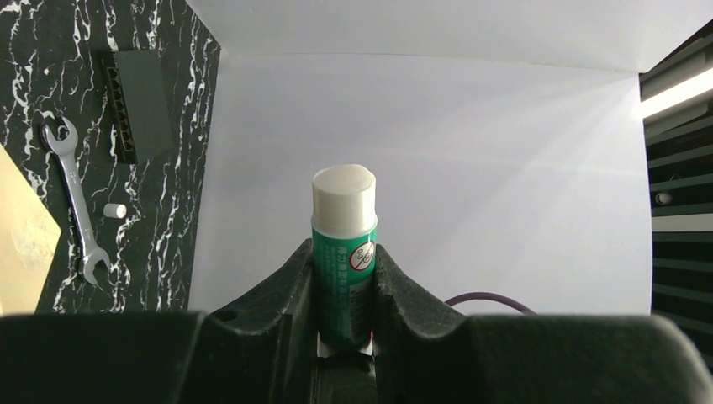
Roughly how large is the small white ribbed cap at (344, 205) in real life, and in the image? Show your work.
Real size ≈ 2.1 cm
Opposite edges: (344, 165), (344, 238)
Size in pixels = 238 − 165 = 73 px
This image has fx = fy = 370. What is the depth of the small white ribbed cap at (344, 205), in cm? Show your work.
Depth = focal length × real size / size in pixels = 370 × 2.1 / 73 = 10.6 cm
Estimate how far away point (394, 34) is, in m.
0.77
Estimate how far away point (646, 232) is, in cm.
72.1
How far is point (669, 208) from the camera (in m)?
2.03
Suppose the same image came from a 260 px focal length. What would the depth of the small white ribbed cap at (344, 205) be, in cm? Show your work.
Depth = focal length × real size / size in pixels = 260 × 2.1 / 73 = 7.5 cm
